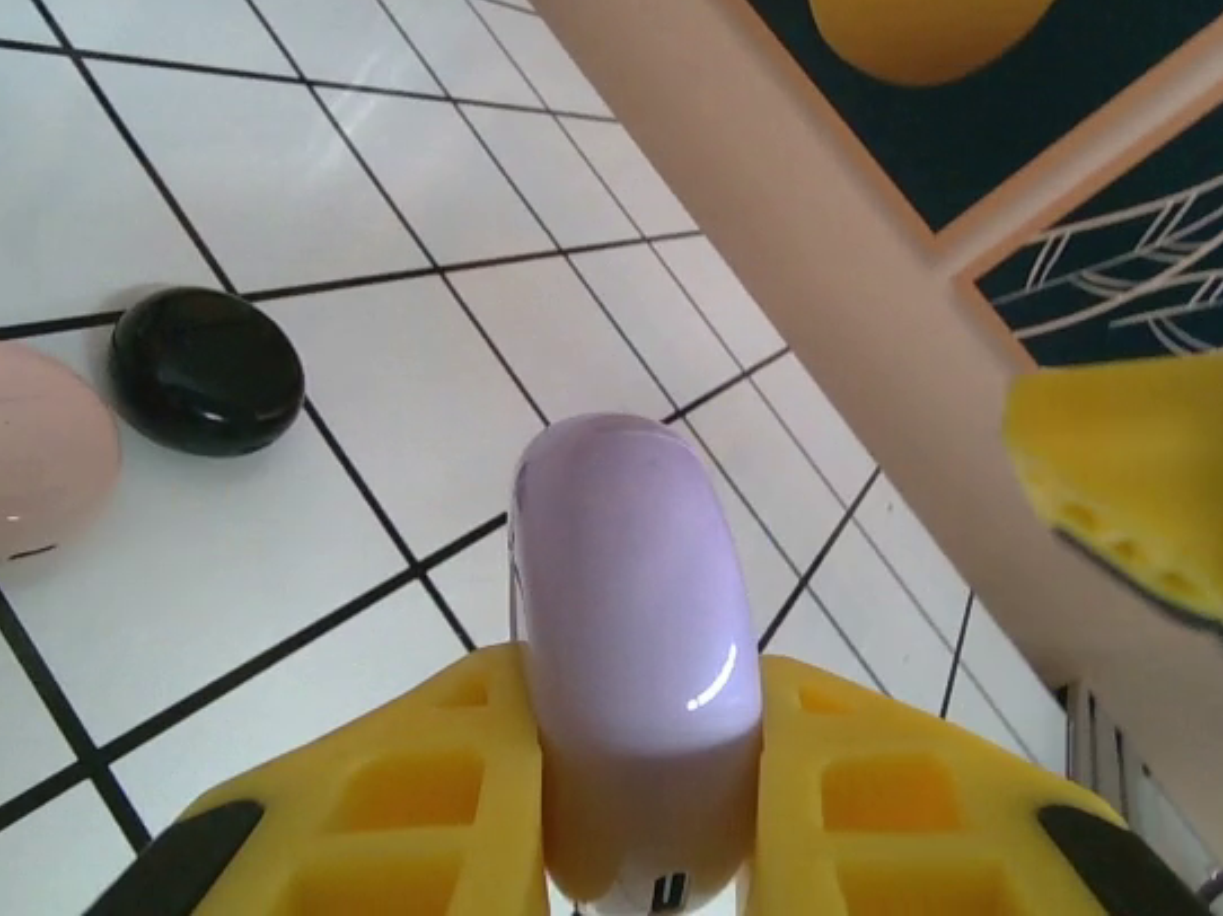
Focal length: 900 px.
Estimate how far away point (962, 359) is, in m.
0.635
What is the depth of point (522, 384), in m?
0.357
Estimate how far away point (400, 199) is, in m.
0.371
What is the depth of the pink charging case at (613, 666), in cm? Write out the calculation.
True size ≈ 1.9 cm
Opposite edges: (528, 679), (754, 646)
Size in pixels = √((754 - 528)² + (679 - 646)²) = 228 px
Distance = focal length × true size / size in pixels = 900 × 1.9 / 228 = 7.5 cm
